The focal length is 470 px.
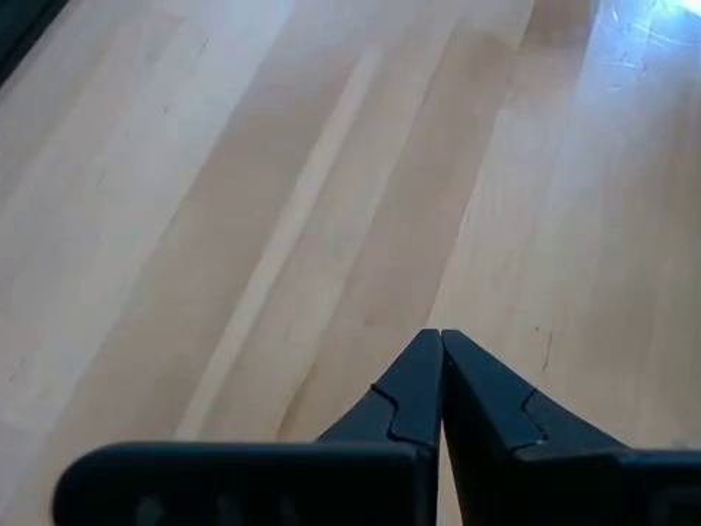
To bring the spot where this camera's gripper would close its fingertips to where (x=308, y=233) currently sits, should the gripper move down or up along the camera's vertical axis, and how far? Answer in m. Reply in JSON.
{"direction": "up", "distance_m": 0.036}

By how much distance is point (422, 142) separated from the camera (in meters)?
0.284

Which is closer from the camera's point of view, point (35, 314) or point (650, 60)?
point (35, 314)

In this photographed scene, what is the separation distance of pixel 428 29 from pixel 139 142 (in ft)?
0.628

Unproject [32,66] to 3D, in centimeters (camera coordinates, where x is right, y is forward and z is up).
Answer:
(-15.9, 25.3, 9.9)

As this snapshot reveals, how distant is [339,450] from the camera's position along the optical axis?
35mm

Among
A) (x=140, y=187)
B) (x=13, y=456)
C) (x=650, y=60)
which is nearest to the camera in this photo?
(x=13, y=456)

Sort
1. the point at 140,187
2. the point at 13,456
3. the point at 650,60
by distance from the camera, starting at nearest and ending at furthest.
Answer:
the point at 13,456 → the point at 140,187 → the point at 650,60

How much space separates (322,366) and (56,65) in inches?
8.08

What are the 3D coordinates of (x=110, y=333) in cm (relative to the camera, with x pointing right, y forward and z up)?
(-11.0, 22.7, -3.3)

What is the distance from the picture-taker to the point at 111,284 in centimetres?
23.3

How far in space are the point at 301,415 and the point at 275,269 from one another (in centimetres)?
7.4

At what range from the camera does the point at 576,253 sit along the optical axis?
11.22 inches

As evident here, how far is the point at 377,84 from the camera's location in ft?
0.947

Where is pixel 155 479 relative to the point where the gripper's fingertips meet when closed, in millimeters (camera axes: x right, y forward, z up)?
(-35, -71, 4)

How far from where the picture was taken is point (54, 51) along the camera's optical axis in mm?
257

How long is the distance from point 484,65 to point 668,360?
225mm

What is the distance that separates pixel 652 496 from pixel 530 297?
253mm

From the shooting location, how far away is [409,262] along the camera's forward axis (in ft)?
0.863

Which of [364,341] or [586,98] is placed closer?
[364,341]

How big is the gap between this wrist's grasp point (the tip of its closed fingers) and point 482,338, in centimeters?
16.2

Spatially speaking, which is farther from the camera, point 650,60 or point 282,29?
point 650,60

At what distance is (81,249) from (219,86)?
0.112m

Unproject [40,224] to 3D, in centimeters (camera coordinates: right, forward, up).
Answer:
(-14.5, 23.4, 1.8)

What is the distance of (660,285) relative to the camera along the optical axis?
0.291 meters

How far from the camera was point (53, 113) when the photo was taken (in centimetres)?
24.8

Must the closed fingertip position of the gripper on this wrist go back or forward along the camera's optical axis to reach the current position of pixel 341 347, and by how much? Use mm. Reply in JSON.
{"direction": "forward", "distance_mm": 137}
